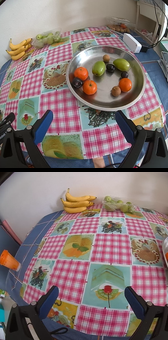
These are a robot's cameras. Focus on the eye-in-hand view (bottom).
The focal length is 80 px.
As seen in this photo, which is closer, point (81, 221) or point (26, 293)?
point (26, 293)

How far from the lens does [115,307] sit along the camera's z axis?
0.15m

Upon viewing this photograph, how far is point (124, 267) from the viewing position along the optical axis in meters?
0.20

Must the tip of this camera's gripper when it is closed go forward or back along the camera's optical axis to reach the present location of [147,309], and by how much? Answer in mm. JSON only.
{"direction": "back", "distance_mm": 81}

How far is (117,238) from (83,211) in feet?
1.03

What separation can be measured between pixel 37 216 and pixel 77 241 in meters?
0.71

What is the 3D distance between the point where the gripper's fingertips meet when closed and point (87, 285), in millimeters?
78

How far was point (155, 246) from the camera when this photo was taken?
198 mm

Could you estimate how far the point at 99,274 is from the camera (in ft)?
0.68

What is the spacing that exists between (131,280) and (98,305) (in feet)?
0.34

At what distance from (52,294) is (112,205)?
16.93 inches

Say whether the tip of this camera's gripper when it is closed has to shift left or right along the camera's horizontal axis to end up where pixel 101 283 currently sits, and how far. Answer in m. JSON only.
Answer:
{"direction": "right", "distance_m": 0.033}

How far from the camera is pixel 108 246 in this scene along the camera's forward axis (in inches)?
9.92

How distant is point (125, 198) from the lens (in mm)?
360

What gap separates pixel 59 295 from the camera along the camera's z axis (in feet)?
0.66

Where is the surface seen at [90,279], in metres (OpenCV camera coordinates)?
(0.016, 0.062, 0.206)

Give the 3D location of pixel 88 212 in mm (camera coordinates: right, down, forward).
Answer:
(23, -261, 422)

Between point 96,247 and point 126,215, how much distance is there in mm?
252

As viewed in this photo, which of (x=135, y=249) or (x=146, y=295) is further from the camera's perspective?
(x=135, y=249)

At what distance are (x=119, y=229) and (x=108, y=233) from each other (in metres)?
0.05

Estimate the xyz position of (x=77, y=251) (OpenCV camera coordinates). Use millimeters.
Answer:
(-21, -16, 273)

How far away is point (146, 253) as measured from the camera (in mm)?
198

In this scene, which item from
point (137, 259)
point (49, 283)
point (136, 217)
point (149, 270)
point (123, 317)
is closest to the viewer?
point (123, 317)

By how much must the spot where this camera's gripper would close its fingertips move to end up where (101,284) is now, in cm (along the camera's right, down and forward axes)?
(3.3, 2.7, 6.3)

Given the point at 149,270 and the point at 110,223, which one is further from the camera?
the point at 110,223

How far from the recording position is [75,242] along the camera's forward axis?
11.82 inches

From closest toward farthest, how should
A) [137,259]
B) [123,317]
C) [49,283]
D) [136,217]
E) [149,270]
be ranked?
[123,317], [149,270], [137,259], [49,283], [136,217]
